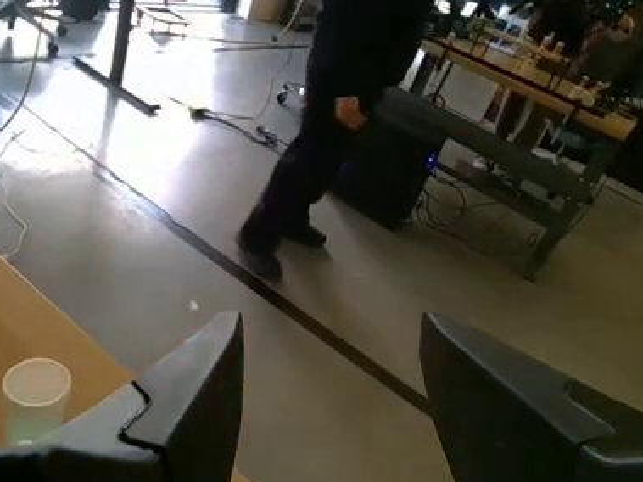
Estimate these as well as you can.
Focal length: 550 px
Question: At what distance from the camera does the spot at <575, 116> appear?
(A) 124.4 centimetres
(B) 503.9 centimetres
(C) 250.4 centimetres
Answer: C

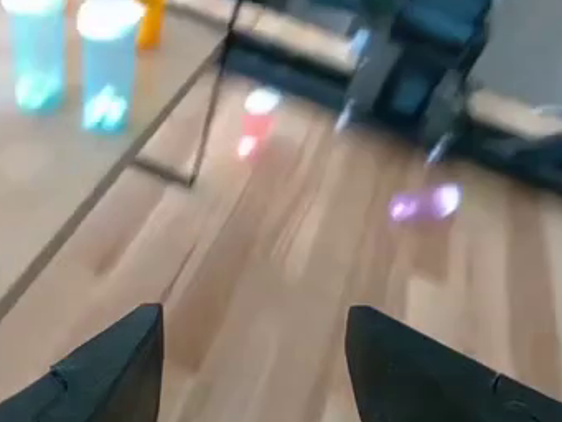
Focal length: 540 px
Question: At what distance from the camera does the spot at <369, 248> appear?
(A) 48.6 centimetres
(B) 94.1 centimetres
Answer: A

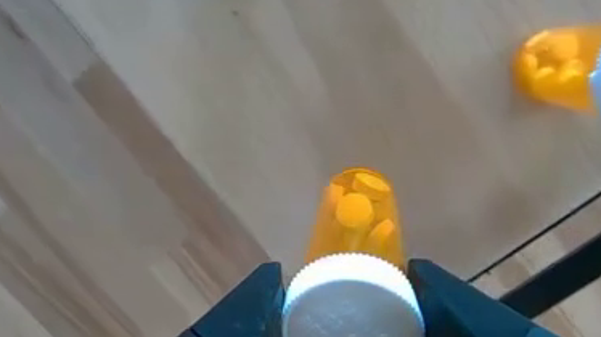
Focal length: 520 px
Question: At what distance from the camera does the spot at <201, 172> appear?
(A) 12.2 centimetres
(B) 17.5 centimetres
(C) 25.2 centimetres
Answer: B

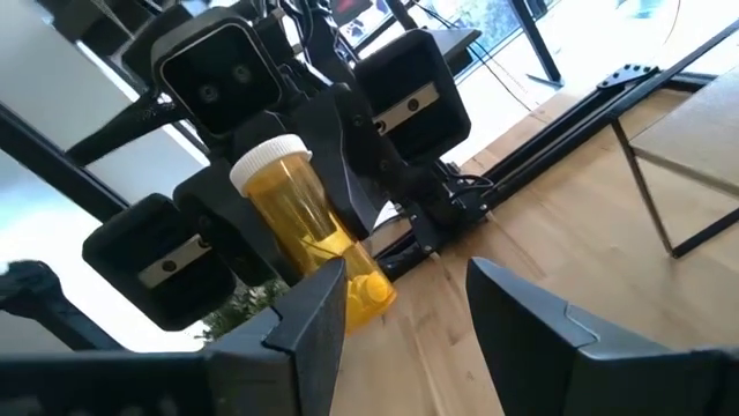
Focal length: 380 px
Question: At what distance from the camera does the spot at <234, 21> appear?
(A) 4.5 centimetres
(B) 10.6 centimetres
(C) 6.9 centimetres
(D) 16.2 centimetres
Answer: D

